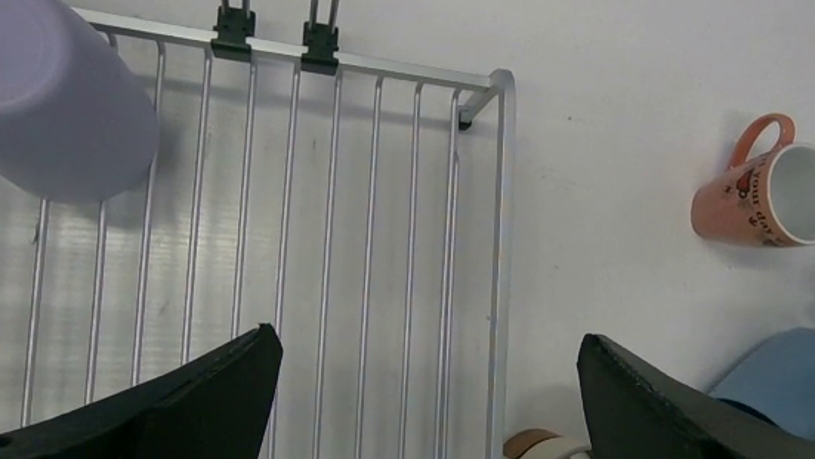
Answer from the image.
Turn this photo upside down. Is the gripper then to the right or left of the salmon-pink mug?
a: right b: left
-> a: right
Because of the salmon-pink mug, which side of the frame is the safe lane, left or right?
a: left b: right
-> a: left
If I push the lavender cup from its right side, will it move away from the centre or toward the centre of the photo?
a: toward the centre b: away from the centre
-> b: away from the centre
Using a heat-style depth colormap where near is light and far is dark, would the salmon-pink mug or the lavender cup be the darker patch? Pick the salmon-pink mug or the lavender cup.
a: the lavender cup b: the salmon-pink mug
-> b: the salmon-pink mug
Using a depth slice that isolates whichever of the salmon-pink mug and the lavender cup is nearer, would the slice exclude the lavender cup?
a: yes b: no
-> b: no
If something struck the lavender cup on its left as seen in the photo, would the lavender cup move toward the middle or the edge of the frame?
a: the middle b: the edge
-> a: the middle
